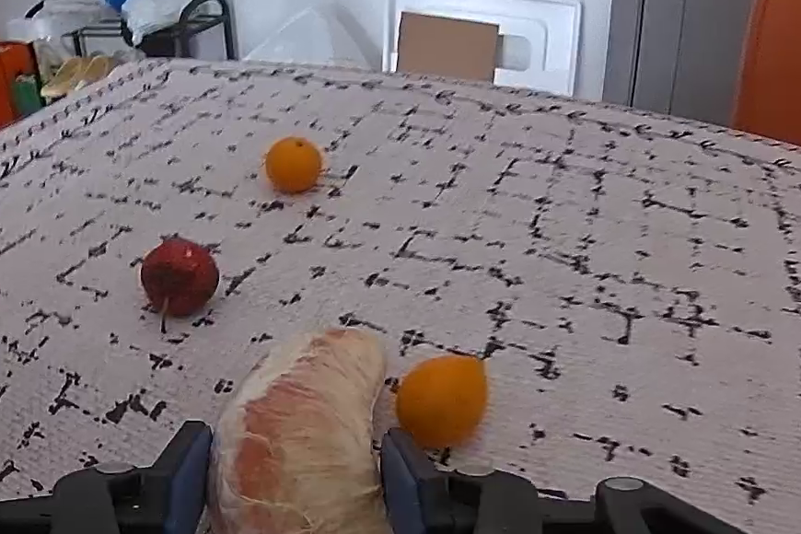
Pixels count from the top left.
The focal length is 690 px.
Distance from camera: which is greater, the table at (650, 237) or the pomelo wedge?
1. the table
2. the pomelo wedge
1.

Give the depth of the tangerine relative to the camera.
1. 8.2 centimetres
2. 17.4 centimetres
2.

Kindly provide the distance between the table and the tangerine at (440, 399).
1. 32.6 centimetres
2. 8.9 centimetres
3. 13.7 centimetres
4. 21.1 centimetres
3.

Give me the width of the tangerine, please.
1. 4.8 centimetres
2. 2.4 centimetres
2.

